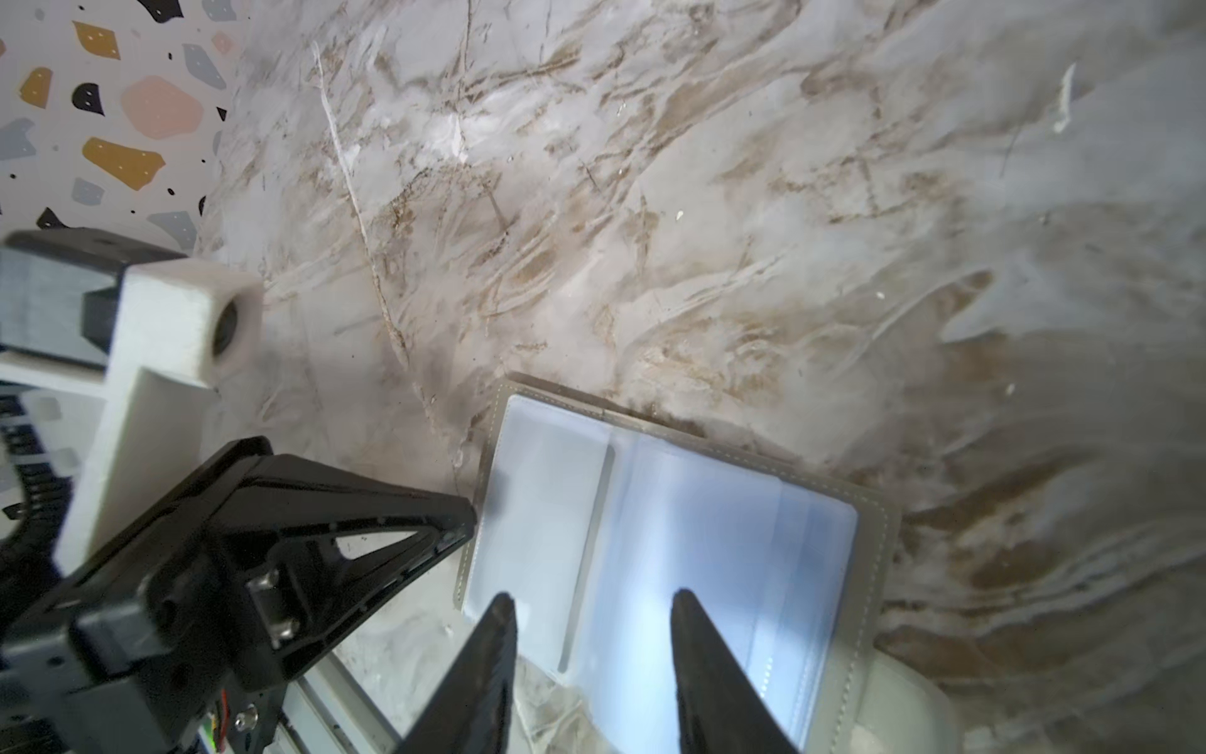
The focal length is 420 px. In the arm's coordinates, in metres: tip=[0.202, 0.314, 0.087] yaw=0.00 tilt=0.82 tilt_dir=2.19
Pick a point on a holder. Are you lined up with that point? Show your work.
Holder: pixel (685, 521)
Spot straight below the gripper: (682, 558)
Offset right in the picture: about 0.001 m
Offset up in the picture: about 0.012 m
Picture right, in the arm's axes = (cos(yaw), sin(yaw)) = (cos(0.00), sin(0.00)) = (1.000, 0.000)
Picture up, in the arm's axes = (-sin(yaw), cos(yaw)) = (0.000, 1.000)
Move = offset right * picture right + offset up * picture up = 0.001 * (1.000, 0.000) + 0.012 * (0.000, 1.000) = (0.001, 0.012) m
Target = tip + move = (0.202, 0.314) + (0.001, 0.012) = (0.203, 0.326) m
Length of the move = sqrt(0.001^2 + 0.012^2) = 0.012 m
Lined up (within 0.02 m)? 0.012 < 0.02, so yes
